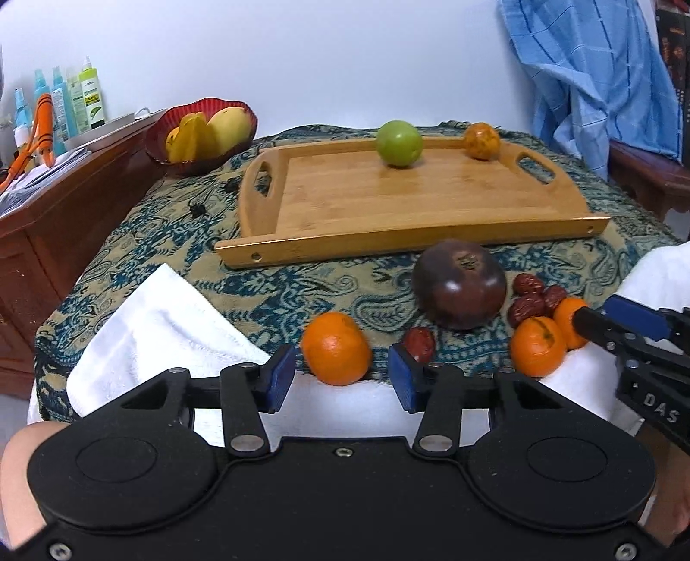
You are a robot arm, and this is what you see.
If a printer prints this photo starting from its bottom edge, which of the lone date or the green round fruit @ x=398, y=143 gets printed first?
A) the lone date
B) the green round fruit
A) the lone date
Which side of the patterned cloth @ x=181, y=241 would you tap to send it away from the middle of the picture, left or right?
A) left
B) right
B) right
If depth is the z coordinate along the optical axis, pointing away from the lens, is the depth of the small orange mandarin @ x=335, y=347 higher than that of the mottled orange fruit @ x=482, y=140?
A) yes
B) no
B) no
